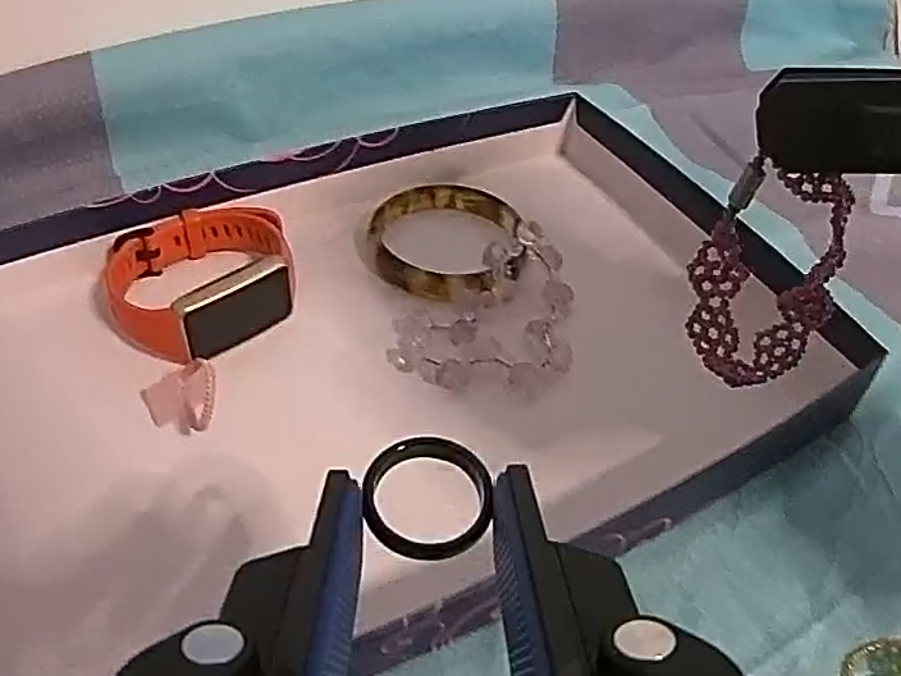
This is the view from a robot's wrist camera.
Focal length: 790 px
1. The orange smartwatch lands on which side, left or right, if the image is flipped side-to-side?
right
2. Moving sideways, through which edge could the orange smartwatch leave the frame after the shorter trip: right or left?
left
